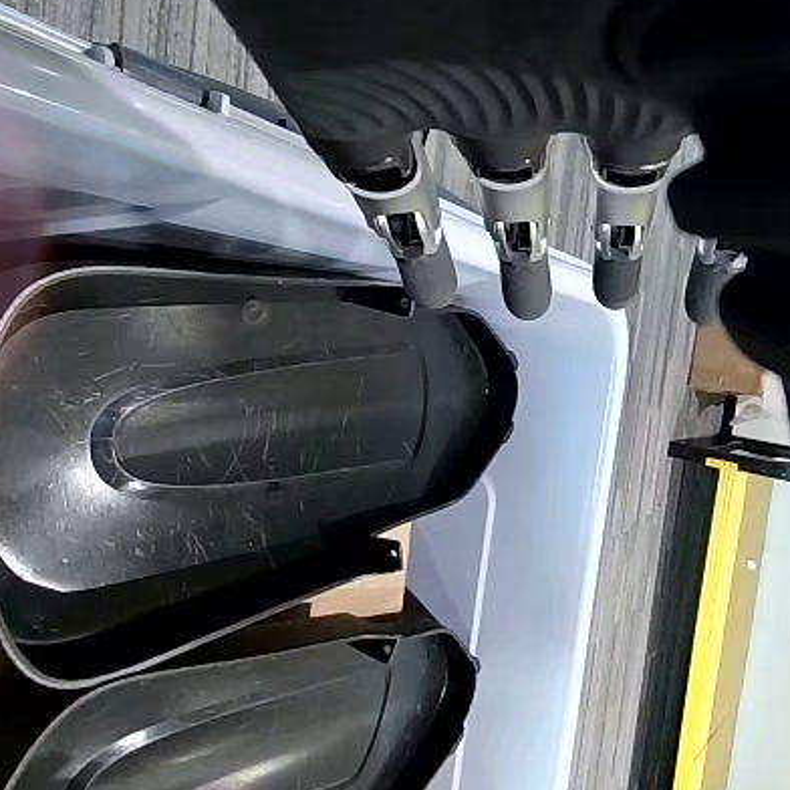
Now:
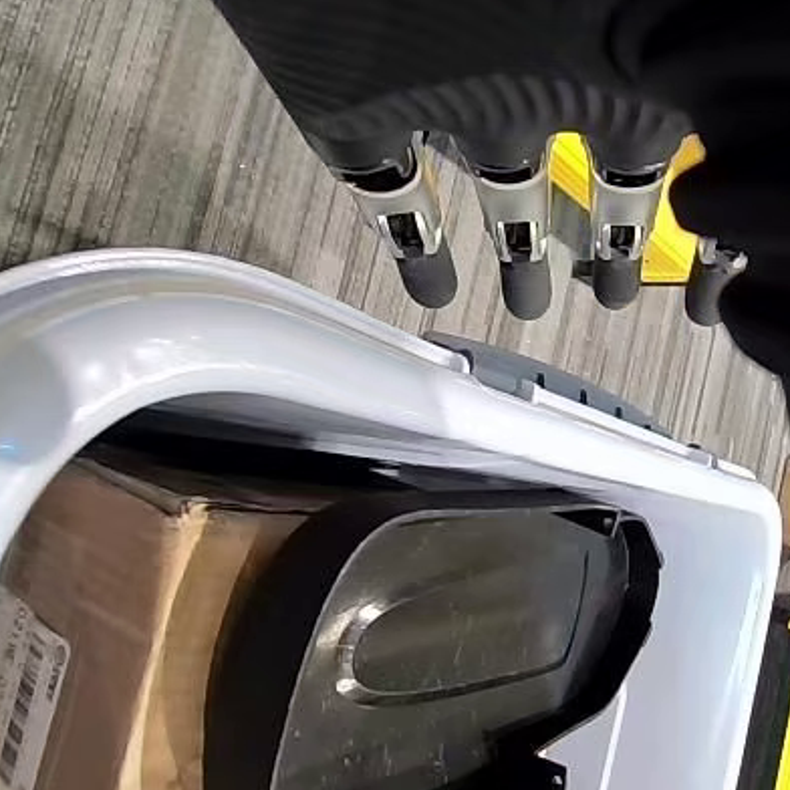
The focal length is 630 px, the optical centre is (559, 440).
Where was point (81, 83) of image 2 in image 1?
out of view
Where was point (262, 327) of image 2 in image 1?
out of view
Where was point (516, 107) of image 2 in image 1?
on the gripper
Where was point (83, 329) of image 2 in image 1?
out of view
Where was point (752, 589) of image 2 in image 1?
[606, 383]
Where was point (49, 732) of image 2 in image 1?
out of view
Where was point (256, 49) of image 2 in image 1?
on the gripper
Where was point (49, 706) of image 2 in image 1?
out of view
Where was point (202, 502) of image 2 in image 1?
out of view
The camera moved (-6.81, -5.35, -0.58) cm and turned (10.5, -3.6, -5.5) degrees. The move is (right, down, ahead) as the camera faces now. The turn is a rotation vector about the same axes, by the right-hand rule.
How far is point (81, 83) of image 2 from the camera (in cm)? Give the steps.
In image 1: out of view, so can't triangulate
Depth ≈ 46.0 cm
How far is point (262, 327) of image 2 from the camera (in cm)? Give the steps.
In image 1: out of view, so can't triangulate
Depth ≈ 12.6 cm
